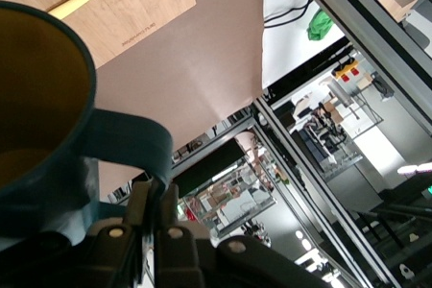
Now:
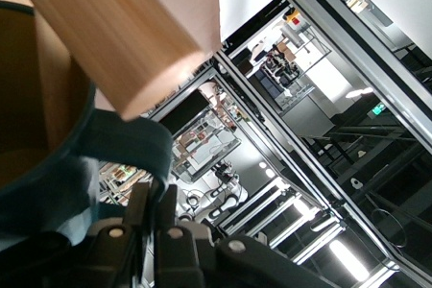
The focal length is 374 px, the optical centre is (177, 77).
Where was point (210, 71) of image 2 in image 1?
[249, 121]
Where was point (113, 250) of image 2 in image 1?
on the gripper
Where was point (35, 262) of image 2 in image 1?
on the gripper
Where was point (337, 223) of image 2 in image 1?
out of view
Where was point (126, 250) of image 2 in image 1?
on the gripper
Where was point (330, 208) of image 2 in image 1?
out of view
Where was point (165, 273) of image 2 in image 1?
on the gripper
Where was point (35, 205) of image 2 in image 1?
on the gripper
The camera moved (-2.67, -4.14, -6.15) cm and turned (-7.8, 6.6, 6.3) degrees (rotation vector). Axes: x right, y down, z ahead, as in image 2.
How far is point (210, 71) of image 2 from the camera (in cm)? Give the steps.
Same point in image 1: (249, 121)
Lens distortion: small
Corrected for the turn = (249, 121) rotated by (7.8, -6.6, -6.3) degrees = (206, 64)
Parallax in y = 64 - 71 = -7 px, too small to triangulate
Depth ≈ 234.6 cm
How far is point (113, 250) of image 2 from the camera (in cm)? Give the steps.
Same point in image 1: it moves with the camera, so can't triangulate
Depth ≈ 11.0 cm
